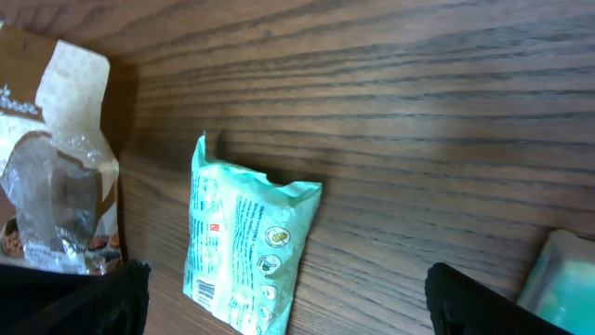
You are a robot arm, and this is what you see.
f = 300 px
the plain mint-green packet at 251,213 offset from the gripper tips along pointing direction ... 54mm
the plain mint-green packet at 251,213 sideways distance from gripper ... 22mm to the left
